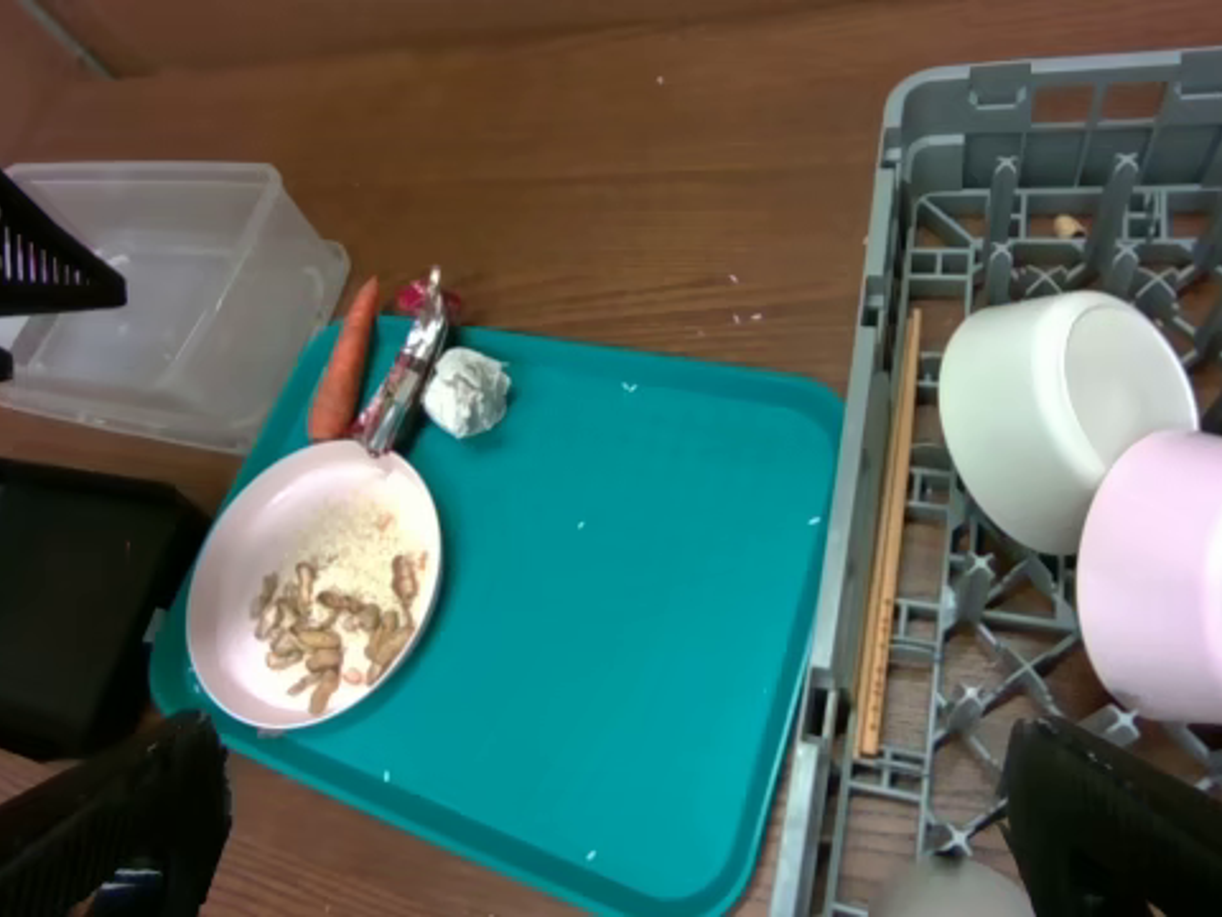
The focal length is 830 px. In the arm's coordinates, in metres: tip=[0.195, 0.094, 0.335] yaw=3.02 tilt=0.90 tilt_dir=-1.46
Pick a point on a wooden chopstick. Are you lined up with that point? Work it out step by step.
Wooden chopstick: at (897, 462)
Where the gripper would land if it went straight down: (804, 815)
Gap right in the picture: about 0.057 m
Gap up in the picture: about 0.172 m
Picture right, in the arm's axes = (cos(yaw), sin(yaw)) = (cos(3.02), sin(3.02)) = (-0.993, 0.121)
Picture up, in the arm's axes = (-sin(yaw), cos(yaw)) = (-0.121, -0.993)
Move = gap right * picture right + gap up * picture up = 0.057 * (-0.993, 0.121) + 0.172 * (-0.121, -0.993) = (-0.077, -0.164) m
Target = tip + move = (0.195, 0.094) + (-0.077, -0.164) = (0.118, -0.070) m
Distance to move = sqrt((-0.077)^2 + (-0.164)^2) = 0.181 m
Lined up (within 0.02 m)? 0.181 >= 0.02, so no
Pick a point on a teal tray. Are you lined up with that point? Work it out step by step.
Teal tray: at (568, 739)
Where the gripper would land if it went straight down: (804, 815)
Gap right in the picture: about -0.130 m
Gap up in the picture: about 0.041 m
Picture right, in the arm's axes = (cos(yaw), sin(yaw)) = (cos(3.02), sin(3.02)) = (-0.993, 0.121)
Picture up, in the arm's axes = (-sin(yaw), cos(yaw)) = (-0.121, -0.993)
Move = gap right * picture right + gap up * picture up = -0.130 * (-0.993, 0.121) + 0.041 * (-0.121, -0.993) = (0.124, -0.056) m
Target = tip + move = (0.195, 0.094) + (0.124, -0.056) = (0.319, 0.038) m
Distance to move = sqrt(0.124^2 + (-0.056)^2) = 0.136 m
Lined up (within 0.02 m)? 0.136 >= 0.02, so no
